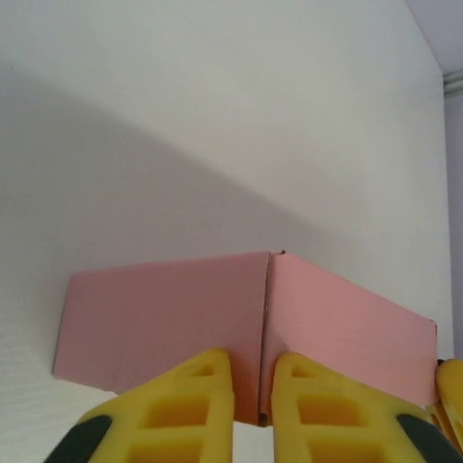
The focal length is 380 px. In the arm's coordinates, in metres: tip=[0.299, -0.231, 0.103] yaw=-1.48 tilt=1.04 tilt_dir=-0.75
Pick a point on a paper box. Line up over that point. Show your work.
Paper box: pixel (168, 309)
Spot straight below the gripper: (78, 339)
Offset right in the image: about -0.008 m (measured in the arm's xy plane; from this camera angle, the point appears right of the landing spot)
Offset up in the image: about 0.015 m
Image right, in the arm's axes = (cos(yaw), sin(yaw)) = (cos(-1.48), sin(-1.48)) = (0.091, -0.996)
Image up, in the arm's axes = (-sin(yaw), cos(yaw)) = (0.996, 0.091)
Move = offset right * image right + offset up * image up = -0.008 * (0.091, -0.996) + 0.015 * (0.996, 0.091) = (0.014, 0.009) m
Goal = tip + move = (0.299, -0.231) + (0.014, 0.009) = (0.313, -0.222) m
Distance to move = sqrt(0.014^2 + 0.009^2) = 0.017 m
Lined up to begin with (within 0.02 m)? 0.017 < 0.02, so yes
